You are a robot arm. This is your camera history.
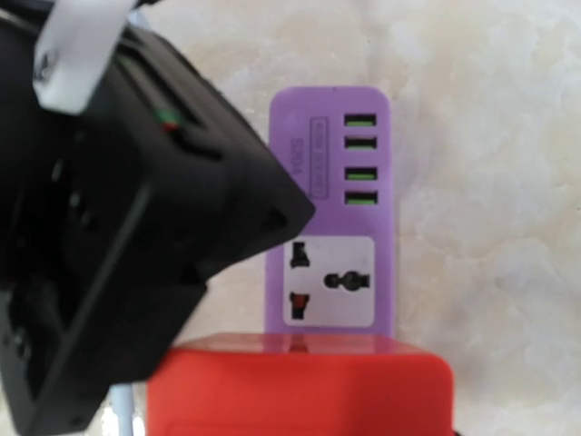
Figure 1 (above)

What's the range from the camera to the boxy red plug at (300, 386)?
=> ~3.1 inches.
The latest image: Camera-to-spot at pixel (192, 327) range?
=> ~8.1 inches.
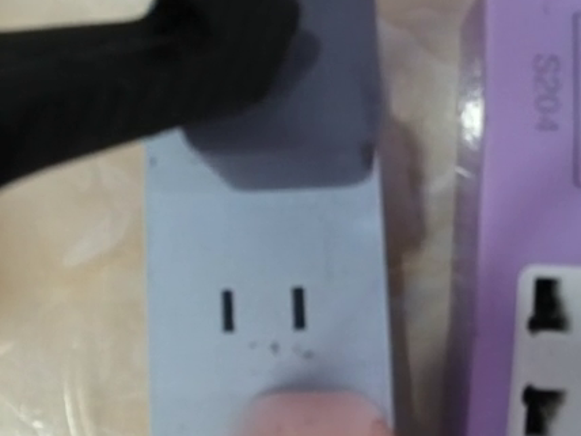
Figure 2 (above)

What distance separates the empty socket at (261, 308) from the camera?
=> ~4.8 inches.
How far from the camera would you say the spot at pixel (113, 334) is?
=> ~6.2 inches.
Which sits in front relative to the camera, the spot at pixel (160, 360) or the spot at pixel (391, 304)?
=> The spot at pixel (160, 360).
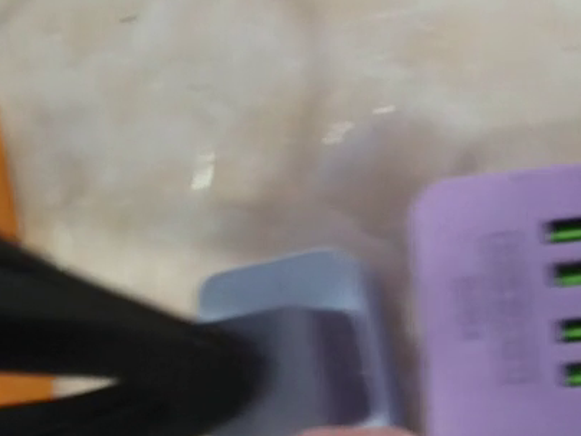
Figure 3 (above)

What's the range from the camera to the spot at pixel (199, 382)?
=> ~5.1 inches.
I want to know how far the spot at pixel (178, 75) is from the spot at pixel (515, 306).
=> ~5.1 inches.
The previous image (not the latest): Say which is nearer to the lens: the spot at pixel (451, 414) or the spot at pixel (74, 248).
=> The spot at pixel (451, 414).
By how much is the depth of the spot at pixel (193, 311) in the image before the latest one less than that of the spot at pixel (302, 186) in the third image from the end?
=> 2.1 inches.
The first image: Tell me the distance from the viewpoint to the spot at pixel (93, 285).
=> ~2.4 inches.
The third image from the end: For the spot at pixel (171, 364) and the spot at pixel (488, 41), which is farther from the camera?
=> The spot at pixel (488, 41).
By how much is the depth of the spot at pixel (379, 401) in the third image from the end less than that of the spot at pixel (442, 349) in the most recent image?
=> 3.2 inches.
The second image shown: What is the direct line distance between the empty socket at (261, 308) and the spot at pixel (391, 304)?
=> ~1.6 inches.
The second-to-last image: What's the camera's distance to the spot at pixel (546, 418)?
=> ~4.6 inches.
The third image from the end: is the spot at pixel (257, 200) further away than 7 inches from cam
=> No.
